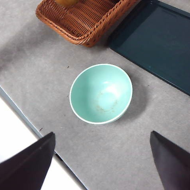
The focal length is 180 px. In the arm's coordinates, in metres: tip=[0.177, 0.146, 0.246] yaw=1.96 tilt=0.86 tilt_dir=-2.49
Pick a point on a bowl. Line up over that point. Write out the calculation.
Bowl: at (101, 94)
Spot straight below the gripper: (138, 164)
Gap right in the image ~ -0.066 m
Gap up in the image ~ 0.140 m
Image right, in the arm's axes = (cos(yaw), sin(yaw)) = (cos(1.96), sin(1.96)) = (-0.379, 0.925)
Image up, in the arm's axes = (-sin(yaw), cos(yaw)) = (-0.925, -0.379)
Move = gap right * image right + gap up * image up = -0.066 * (-0.379, 0.925) + 0.140 * (-0.925, -0.379) = (-0.104, -0.114) m
Goal = tip + move = (0.177, 0.146) + (-0.104, -0.114) = (0.073, 0.032) m
Length of the move = sqrt((-0.104)**2 + (-0.114)**2) = 0.154 m
Lined up already (within 0.02 m)? 0.154 >= 0.02, so no
